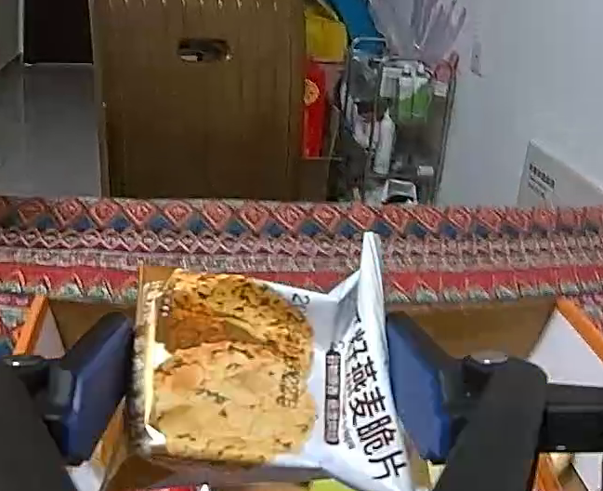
What's the distance from my viewpoint to the spot at <138, 170>?
[A] 0.80 meters
[B] 1.18 meters
B
How far are the spot at <300, 119> and the spot at <138, 170> from each other?
[A] 1.39 meters
[B] 0.31 meters
[C] 0.66 meters
B
The spot at <329, 44> — depth?
[A] 2.55 meters
[B] 1.20 meters
A
What's the depth of the spot at <176, 177> in this frame?
[A] 1.75 meters
[B] 1.21 meters
B
depth from camera for the spot at <472, 83>
[A] 6.18 meters
[B] 4.25 meters
[C] 2.91 meters
[D] 2.00 meters
D
